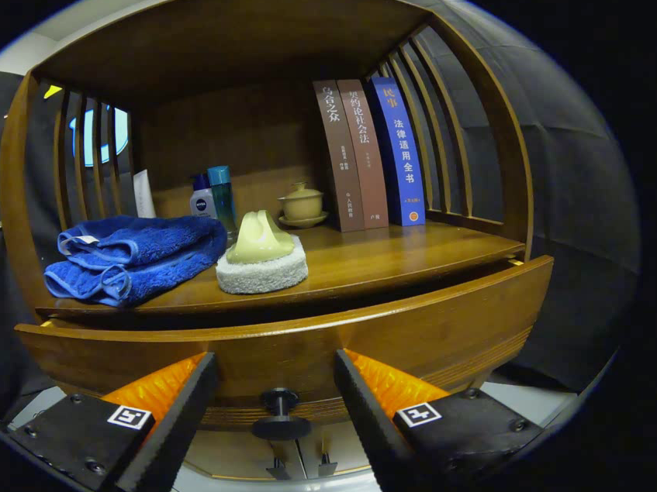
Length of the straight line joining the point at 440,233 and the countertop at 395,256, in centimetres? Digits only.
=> 11
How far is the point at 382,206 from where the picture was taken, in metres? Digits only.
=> 0.36
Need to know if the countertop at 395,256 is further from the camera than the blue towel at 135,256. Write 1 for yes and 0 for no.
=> 1
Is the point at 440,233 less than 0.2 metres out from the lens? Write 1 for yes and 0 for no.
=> 0
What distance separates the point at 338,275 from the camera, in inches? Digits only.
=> 8
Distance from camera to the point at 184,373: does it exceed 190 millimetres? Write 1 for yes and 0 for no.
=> 0
